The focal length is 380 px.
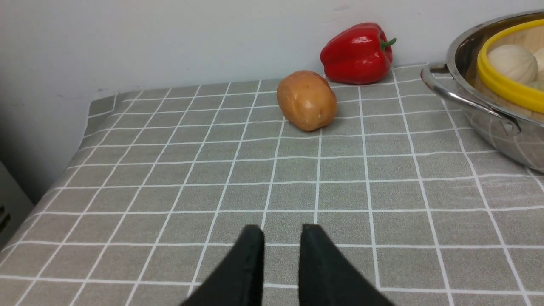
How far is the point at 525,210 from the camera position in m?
0.31

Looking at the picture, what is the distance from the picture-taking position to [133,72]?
1.946ft

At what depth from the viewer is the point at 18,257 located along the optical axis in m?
0.35

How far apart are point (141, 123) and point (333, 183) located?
0.28 metres

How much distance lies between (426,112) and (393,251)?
20.4 cm

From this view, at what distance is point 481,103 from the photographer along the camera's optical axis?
318mm

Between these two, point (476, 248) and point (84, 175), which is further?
point (84, 175)

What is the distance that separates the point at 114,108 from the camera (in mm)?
560

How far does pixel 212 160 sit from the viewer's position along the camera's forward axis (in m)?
0.42

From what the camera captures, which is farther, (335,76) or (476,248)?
(335,76)

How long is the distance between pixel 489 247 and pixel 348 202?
113 millimetres

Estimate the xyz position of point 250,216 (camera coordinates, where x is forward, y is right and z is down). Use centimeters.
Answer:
(34.9, -2.1, 5.3)

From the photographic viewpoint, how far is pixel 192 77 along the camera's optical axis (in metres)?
0.59

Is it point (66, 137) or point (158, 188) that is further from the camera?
point (66, 137)

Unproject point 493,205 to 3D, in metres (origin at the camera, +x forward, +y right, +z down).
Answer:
(0.320, 0.182, 0.040)

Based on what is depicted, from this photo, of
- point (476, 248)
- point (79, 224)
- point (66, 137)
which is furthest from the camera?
point (66, 137)

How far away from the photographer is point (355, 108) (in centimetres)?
46.7

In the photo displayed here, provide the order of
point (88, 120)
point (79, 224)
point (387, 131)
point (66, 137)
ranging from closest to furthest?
point (79, 224) < point (387, 131) < point (88, 120) < point (66, 137)

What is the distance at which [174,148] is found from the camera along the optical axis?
454 millimetres

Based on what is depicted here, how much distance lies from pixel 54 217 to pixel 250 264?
366 mm

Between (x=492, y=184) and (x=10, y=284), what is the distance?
0.42 metres

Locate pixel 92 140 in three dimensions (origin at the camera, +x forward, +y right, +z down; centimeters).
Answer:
(49.4, -23.2, -2.2)

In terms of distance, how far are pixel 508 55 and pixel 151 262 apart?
370 millimetres
